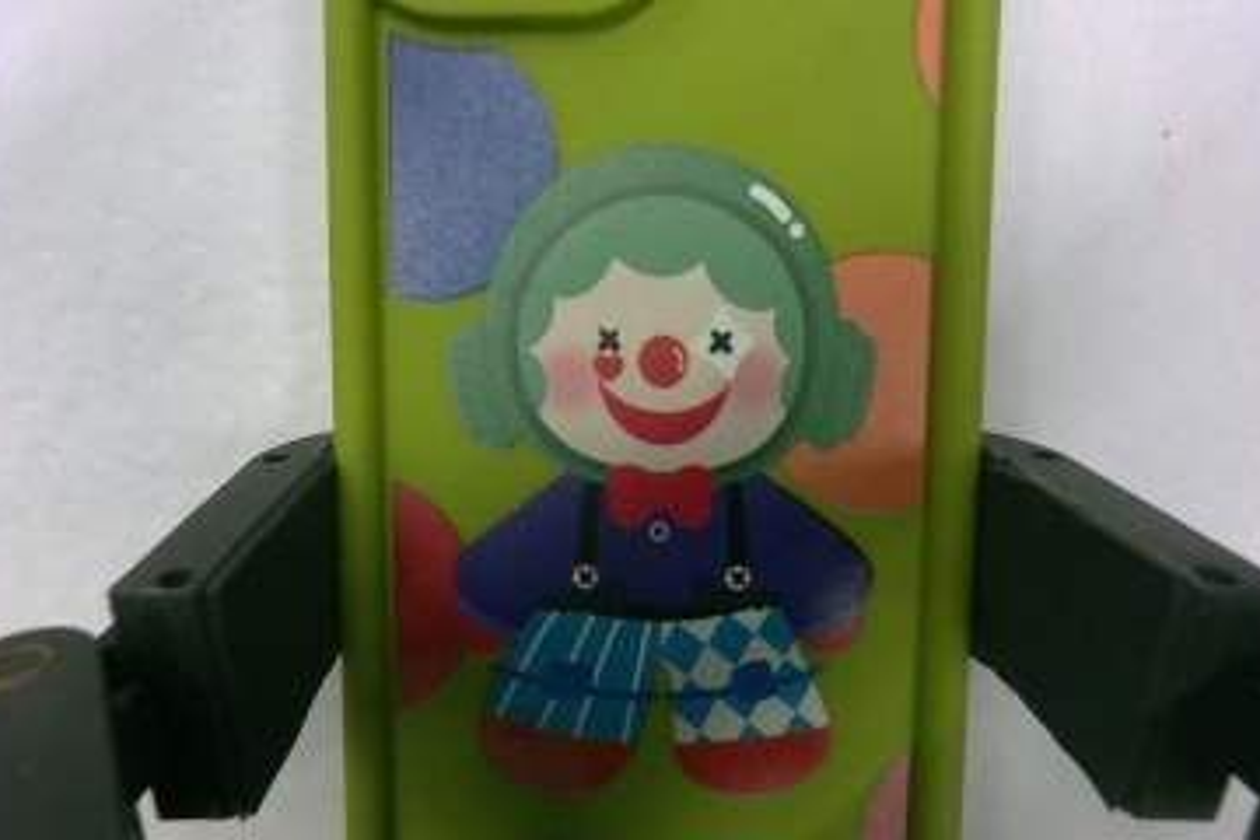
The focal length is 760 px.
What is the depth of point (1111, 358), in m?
0.10
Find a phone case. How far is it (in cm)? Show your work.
Position in the image: (659, 183)
Edges: (337, 420), (978, 420)
Apparent span = 978 − 337 = 641 px
Real span ≈ 6.8 cm
Depth = focal length × real span / apparent span = 760 × 6.8 / 641 = 8.1 cm
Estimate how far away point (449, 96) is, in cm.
7.9
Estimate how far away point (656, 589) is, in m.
0.08
